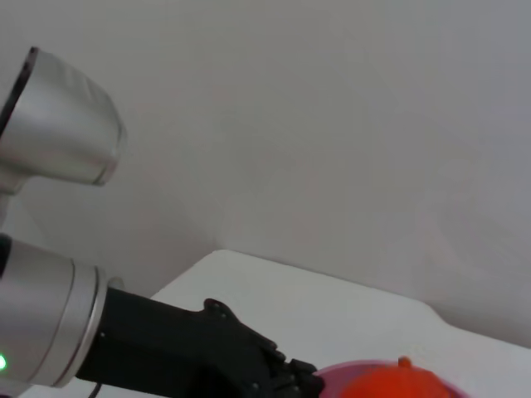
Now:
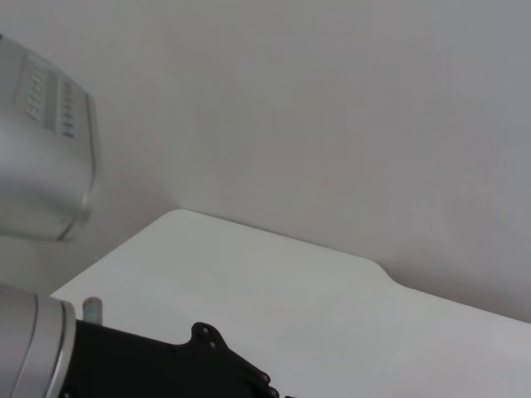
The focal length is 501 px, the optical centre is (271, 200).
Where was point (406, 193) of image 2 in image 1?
[456, 234]
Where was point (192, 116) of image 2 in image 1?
[237, 160]
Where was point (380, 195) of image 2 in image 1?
[428, 235]
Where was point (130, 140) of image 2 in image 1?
[177, 183]
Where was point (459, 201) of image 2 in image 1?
[511, 242]
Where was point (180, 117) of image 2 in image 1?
[226, 161]
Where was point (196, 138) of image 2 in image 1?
[240, 181]
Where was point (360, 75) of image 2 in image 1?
[406, 118]
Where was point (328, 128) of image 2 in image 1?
[374, 169]
